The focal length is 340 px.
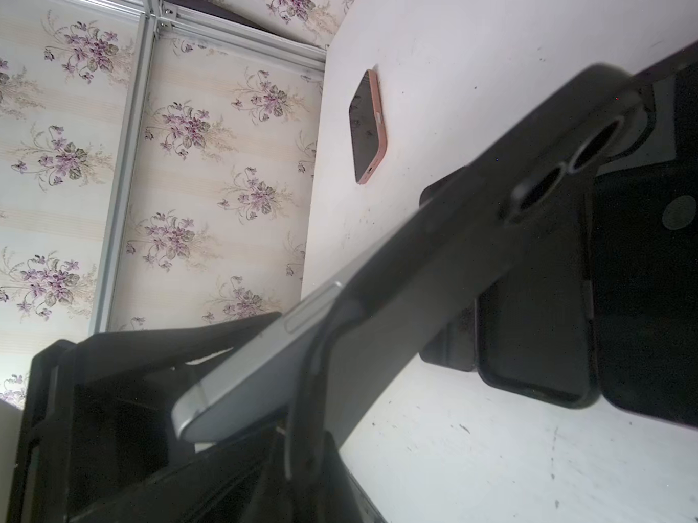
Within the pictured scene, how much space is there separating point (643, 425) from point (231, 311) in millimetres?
674

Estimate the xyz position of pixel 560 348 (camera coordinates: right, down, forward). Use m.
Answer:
(0.113, 0.044, 0.210)

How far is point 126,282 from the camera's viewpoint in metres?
0.64

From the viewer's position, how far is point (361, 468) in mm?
402

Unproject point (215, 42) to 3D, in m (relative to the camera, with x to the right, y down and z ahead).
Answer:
(-0.299, -0.457, 0.718)

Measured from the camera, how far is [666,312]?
16.9 cm

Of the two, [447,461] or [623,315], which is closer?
[623,315]

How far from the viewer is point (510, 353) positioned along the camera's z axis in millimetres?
238

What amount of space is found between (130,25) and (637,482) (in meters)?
0.95

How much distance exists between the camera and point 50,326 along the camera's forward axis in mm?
585

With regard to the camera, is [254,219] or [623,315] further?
[254,219]

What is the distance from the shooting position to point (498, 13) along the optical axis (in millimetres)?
289

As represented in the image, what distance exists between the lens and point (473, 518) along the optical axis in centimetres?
25.5

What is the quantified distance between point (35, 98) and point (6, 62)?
0.08 m

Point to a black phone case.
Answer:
(440, 245)

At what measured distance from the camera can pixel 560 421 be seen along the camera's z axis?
0.21 meters

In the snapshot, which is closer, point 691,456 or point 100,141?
point 691,456
